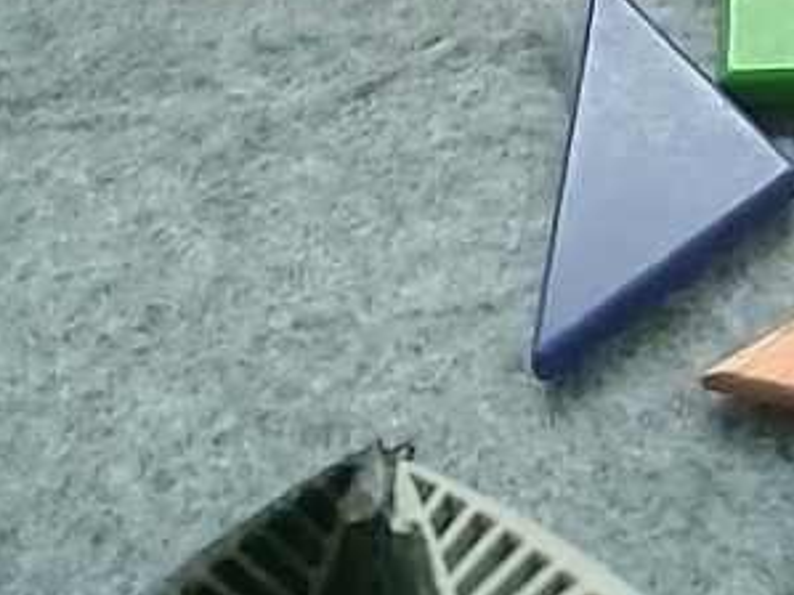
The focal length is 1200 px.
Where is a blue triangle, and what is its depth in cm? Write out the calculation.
Location: (673, 173)
Endpoints: (563, 175), (777, 212)
Size in the image = √((777 - 563)² + (212 - 175)²) = 217 px
Actual size ≈ 3.1 cm
Depth = focal length · actual size / size in the image = 1200 · 3.1 / 217 = 17.1 cm
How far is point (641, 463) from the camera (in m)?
0.165
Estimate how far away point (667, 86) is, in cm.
17.5
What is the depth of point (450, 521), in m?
0.120
